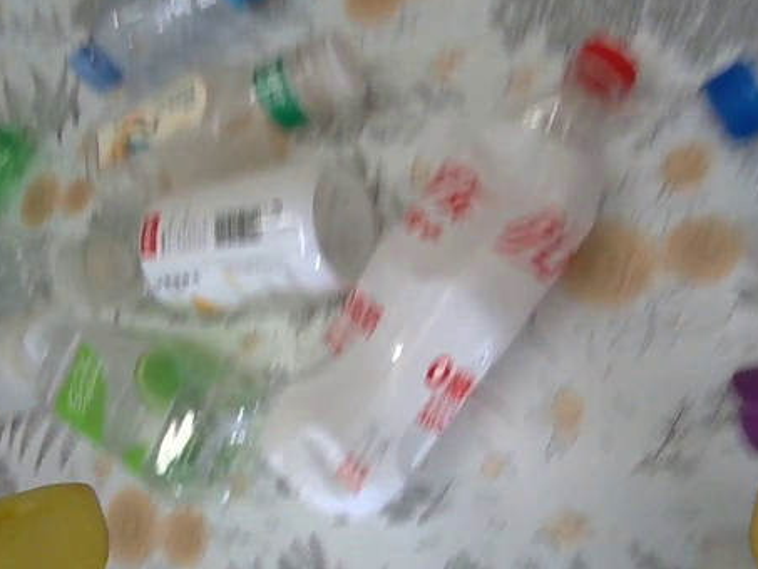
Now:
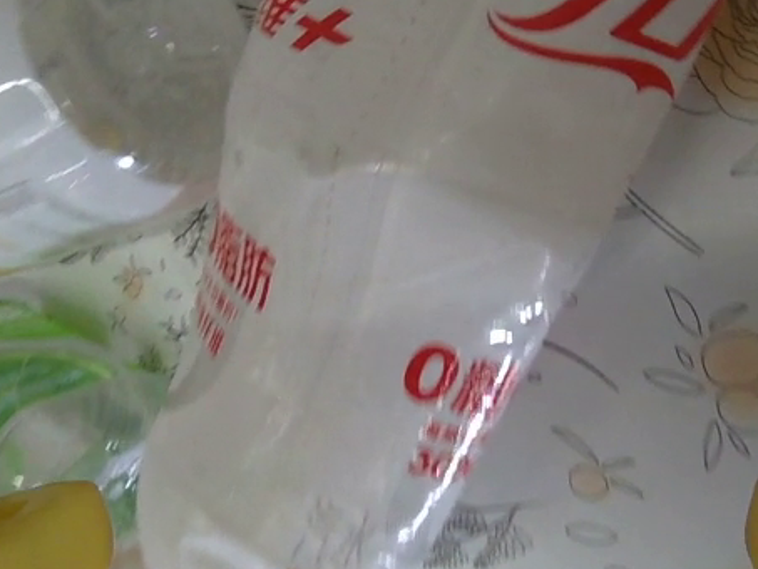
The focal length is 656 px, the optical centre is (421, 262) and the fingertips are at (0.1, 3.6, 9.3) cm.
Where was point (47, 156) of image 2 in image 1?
[300, 250]
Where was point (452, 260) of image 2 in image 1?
[462, 322]
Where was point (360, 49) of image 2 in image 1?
[444, 241]
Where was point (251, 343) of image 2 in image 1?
[360, 350]
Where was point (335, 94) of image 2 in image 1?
[430, 254]
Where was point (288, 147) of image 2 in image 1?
[406, 269]
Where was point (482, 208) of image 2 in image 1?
[478, 304]
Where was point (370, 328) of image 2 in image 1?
[419, 348]
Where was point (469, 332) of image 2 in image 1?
[460, 355]
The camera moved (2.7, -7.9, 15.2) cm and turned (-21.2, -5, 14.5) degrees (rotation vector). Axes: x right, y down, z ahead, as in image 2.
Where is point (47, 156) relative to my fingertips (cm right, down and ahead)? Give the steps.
In image 1: (300, 250)
Lens distortion: small
Without the rotation = (300, 250) rotated by (21.2, 5, -14.5) degrees = (321, 25)
Parallax in x = 321 - 47 = 274 px
Pixels from centre = 321 - 421 = -100 px
Depth = (focal length × move right - pixels from centre × move ahead) / parallax = (656 × 2.7 - (-100) × 15.2) / 274 = (1771.2 - (-1520)) / 274 = 3291.2 / 274 = 12.0 cm
Right of the camera = (x - centre x) × depth / focal length = (47 - 421) × 12.0 / 656 = -6.8 cm
Down from the camera = (y - centre y) × depth / focal length = (156 - 262) × 12.0 / 656 = -1.9 cm
From the fingertips = (right, down, depth) - fingertips = (-6.8, -1.9, 12.0) - (0.1, 3.6, 9.3) = (-6.9, -5.5, 2.7) cm
Between the fingers? no
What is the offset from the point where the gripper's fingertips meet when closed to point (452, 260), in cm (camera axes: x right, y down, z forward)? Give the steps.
In image 1: (462, 322)
Lens distortion: small
Without the rotation = (462, 322) rotated by (21.2, 5, -14.5) degrees = (505, 55)
Parallax in y = 55 - 260 = -205 px
Pixels from centre = 55 - 262 = -207 px
Depth = (focal length × move down - pixels from centre × move ahead) / parallax = (656 × (-7.9) - (-207) × 15.2) / (-205) = (-5182.4 - (-3146.4)) / (-205) = -2036 / (-205) = 9.9 cm
Right of the camera = (x - centre x) × depth / focal length = (452 - 421) × 9.9 / 656 = 0.5 cm
Down from the camera = (y - centre y) × depth / focal length = (260 - 262) × 9.9 / 656 = 0.0 cm
From the fingertips = (right, down, depth) - fingertips = (0.5, 0.0, 9.9) - (0.1, 3.6, 9.3) = (0.4, -3.6, 0.6) cm
Between the fingers? no
